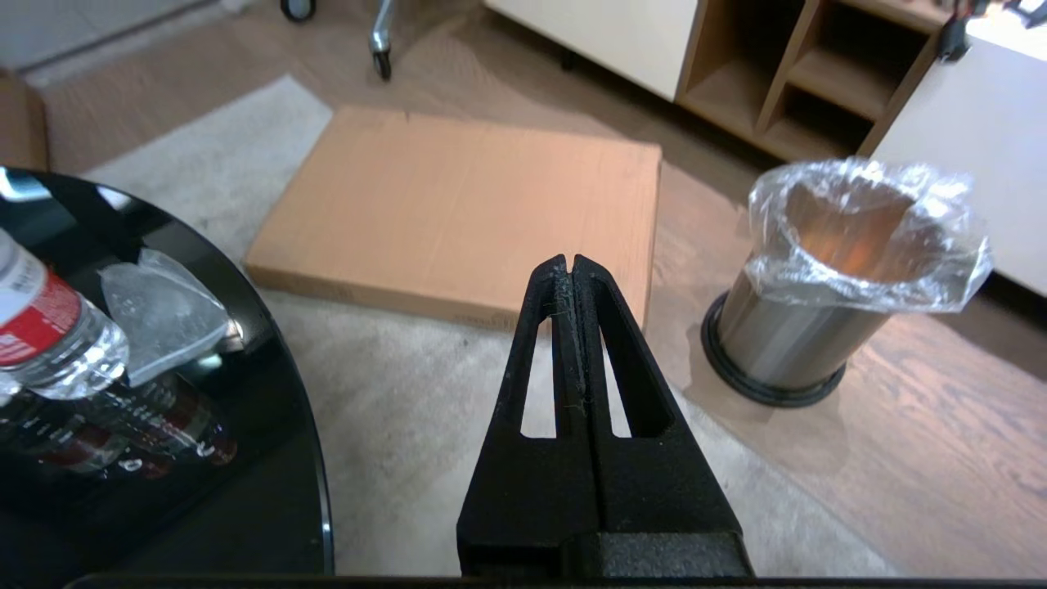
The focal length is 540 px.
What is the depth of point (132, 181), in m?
1.19
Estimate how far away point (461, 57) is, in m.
1.43
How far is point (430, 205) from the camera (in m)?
1.00
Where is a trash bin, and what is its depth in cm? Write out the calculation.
Position in the image: (870, 242)
Edges: (774, 170), (876, 329)
Apparent size = √((876 - 774)² + (329 - 170)²) = 189 px
Physical size ≈ 24.3 cm
Depth = focal length × physical size / apparent size = 540 × 24.3 / 189 = 69.4 cm
